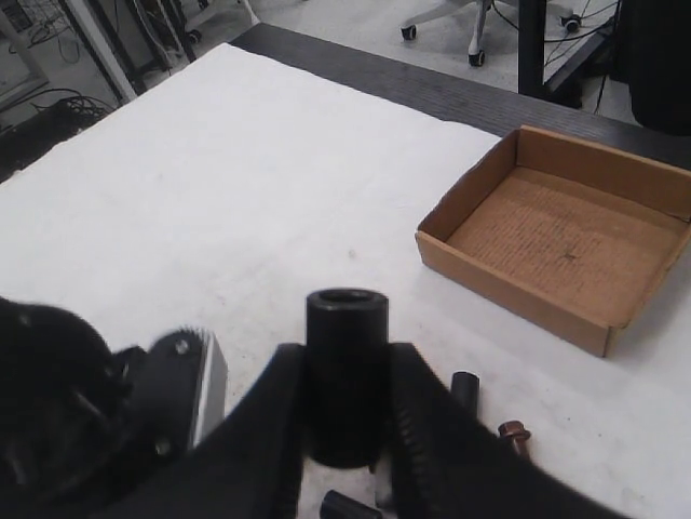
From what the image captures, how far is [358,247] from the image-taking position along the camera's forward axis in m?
0.471

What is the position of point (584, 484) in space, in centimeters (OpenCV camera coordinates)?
(13.7, 14.5, 30.9)

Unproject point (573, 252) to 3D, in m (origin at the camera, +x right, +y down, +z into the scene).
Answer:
(0.177, 0.014, 0.416)

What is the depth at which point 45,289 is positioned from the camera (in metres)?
0.524

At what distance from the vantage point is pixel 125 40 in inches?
89.39

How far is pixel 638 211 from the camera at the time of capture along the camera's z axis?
0.429 m

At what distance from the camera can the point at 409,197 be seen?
499mm

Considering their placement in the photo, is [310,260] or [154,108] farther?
[154,108]

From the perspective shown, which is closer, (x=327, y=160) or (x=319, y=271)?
(x=319, y=271)

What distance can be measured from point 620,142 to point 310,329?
1.549 feet

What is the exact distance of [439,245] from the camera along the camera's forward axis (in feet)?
1.318

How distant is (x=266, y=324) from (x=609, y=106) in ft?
4.898

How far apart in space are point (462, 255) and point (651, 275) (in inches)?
5.37

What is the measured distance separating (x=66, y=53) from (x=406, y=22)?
1806 millimetres

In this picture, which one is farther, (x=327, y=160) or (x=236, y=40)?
(x=236, y=40)

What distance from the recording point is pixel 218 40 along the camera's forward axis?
2.529 meters

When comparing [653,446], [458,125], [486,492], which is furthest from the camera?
[458,125]

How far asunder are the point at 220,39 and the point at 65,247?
219.3 centimetres

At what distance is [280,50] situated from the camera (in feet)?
2.492

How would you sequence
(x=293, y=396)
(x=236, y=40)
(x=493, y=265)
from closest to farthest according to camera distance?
(x=293, y=396) < (x=493, y=265) < (x=236, y=40)

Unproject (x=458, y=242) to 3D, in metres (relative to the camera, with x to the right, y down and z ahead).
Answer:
(0.094, 0.007, 0.446)

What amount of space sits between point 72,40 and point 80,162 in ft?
8.688

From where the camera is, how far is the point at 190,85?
0.744m
